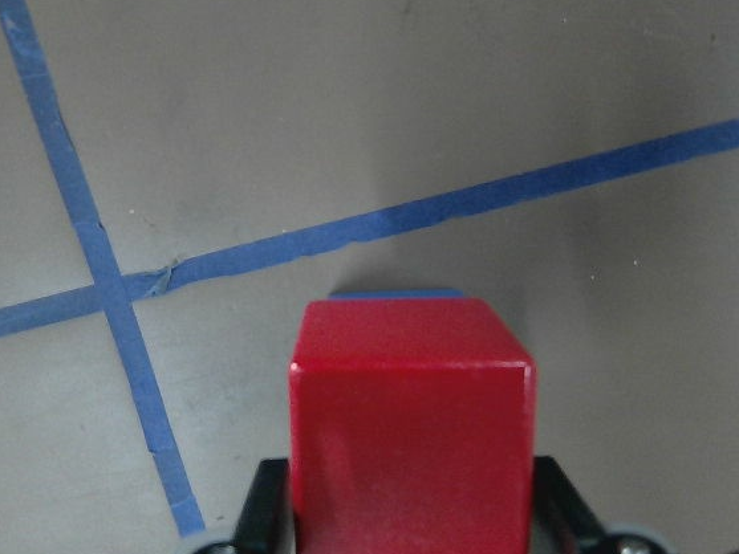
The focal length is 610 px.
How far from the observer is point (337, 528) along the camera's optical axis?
0.445 ft

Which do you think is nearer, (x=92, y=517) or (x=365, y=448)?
(x=365, y=448)

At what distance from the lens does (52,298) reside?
0.22 meters

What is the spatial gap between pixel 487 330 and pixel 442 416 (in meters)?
0.03

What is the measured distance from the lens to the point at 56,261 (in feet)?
0.70

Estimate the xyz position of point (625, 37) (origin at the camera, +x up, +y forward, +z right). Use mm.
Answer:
(80, 202, 85)

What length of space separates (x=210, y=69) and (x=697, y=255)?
18.1 centimetres

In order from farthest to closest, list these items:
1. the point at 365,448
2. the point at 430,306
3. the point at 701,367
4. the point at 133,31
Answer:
the point at 701,367 → the point at 133,31 → the point at 430,306 → the point at 365,448

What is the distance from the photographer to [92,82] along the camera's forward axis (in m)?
0.20

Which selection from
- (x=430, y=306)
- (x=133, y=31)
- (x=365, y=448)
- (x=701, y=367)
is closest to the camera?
(x=365, y=448)

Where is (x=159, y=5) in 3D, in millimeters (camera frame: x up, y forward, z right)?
(89, 197, -68)

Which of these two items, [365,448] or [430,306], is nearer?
[365,448]

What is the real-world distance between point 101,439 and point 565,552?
175 mm

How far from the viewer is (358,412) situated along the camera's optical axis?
0.428 ft

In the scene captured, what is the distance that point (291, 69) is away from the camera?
0.20 m

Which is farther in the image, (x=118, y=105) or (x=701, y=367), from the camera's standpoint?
(x=701, y=367)

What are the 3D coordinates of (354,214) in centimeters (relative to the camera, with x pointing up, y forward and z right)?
(2.2, 21.3, -0.5)

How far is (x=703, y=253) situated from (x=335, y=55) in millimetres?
147

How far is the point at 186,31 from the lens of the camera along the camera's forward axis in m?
0.20

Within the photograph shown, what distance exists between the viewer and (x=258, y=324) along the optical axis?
22.1 centimetres

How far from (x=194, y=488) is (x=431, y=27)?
0.617 feet

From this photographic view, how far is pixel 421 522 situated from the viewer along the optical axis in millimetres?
135
